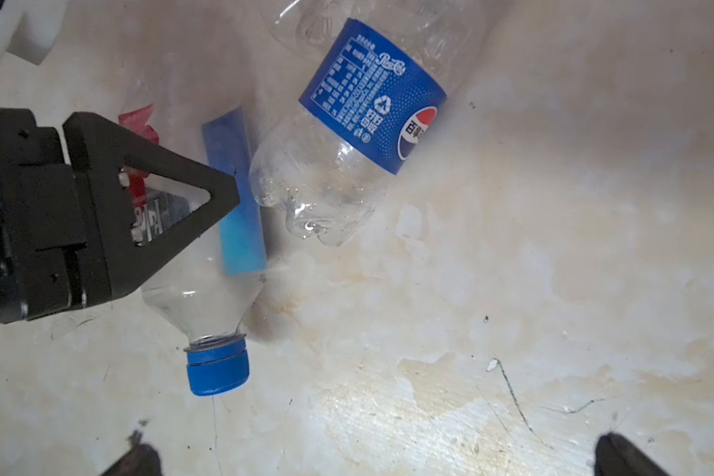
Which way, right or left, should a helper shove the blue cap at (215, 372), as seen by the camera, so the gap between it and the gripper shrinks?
right
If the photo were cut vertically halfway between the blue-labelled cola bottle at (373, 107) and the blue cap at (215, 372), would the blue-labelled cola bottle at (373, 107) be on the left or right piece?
right
